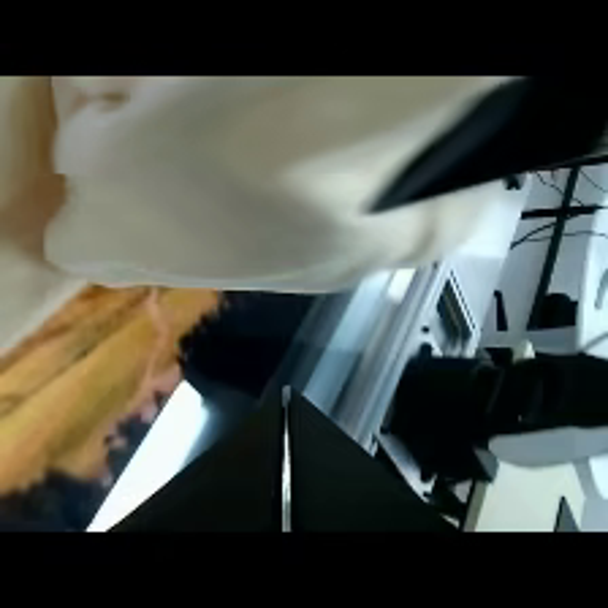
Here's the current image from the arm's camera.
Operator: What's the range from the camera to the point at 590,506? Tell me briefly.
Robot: It's about 1200 mm away.
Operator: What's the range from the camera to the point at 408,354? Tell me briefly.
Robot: It's about 637 mm away.
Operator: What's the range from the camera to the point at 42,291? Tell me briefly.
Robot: It's about 332 mm away.
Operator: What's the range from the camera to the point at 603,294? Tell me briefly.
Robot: It's about 1380 mm away.
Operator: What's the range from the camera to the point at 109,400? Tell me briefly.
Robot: It's about 403 mm away.
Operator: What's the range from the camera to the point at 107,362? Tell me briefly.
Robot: It's about 401 mm away.
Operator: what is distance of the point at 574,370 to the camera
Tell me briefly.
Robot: The point at 574,370 sits about 563 mm away.
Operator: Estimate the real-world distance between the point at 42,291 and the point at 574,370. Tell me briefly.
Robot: Around 444 mm.
